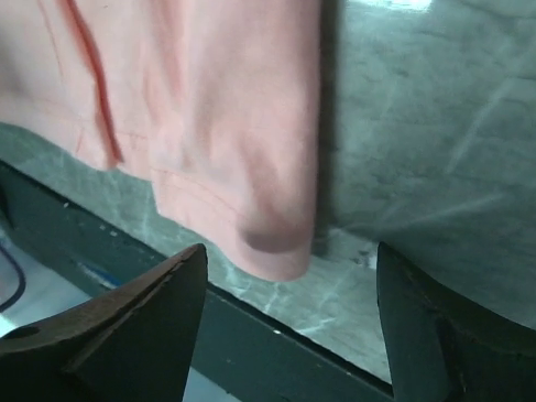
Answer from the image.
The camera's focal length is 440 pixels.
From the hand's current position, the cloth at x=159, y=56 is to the left.
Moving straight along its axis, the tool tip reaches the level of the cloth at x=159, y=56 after 5.0 cm.
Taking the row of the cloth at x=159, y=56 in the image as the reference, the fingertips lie below it.
